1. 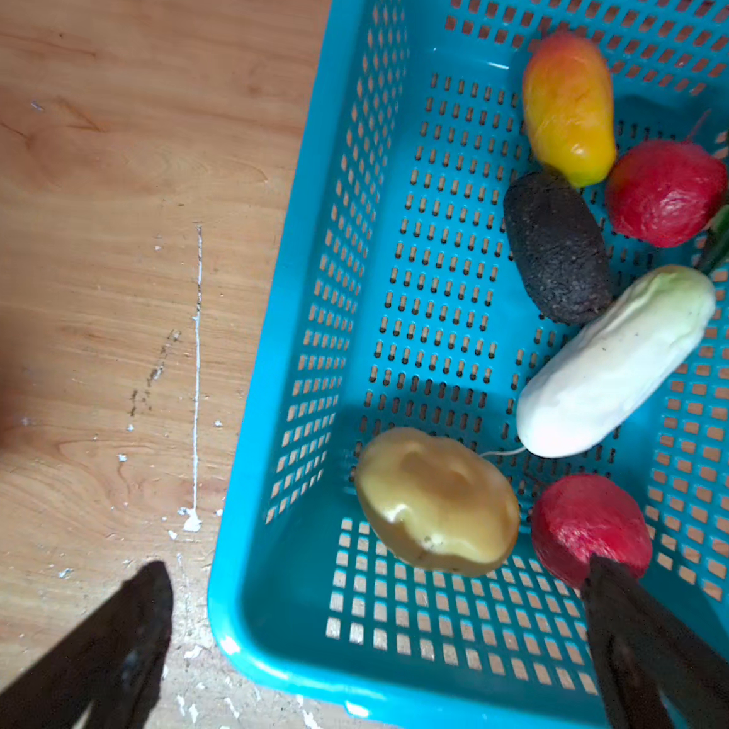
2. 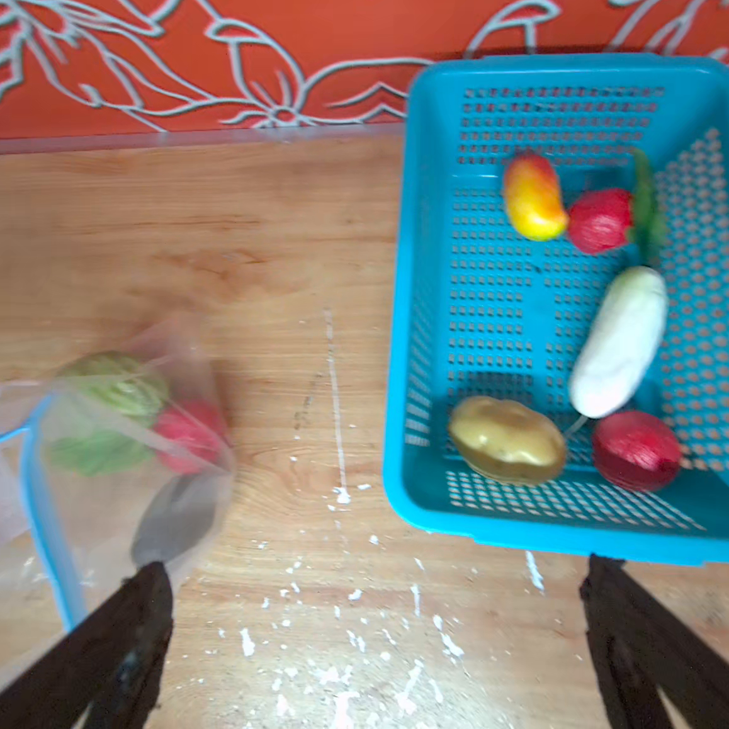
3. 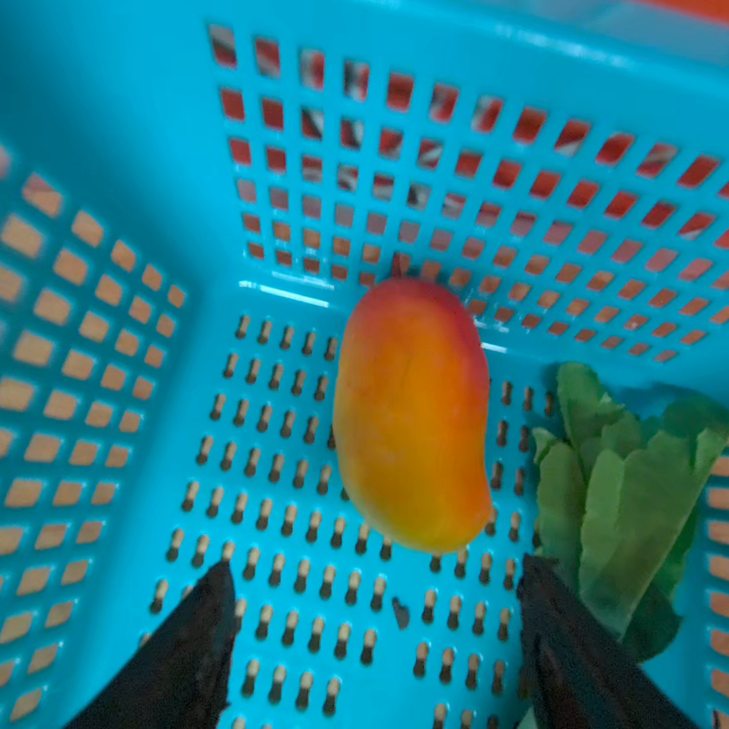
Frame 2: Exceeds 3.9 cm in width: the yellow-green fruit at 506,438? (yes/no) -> yes
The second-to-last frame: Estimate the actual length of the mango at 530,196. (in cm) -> approx. 7.9 cm
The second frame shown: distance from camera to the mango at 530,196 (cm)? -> approx. 39.2 cm
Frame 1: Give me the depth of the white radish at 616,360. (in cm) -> approx. 22.9 cm
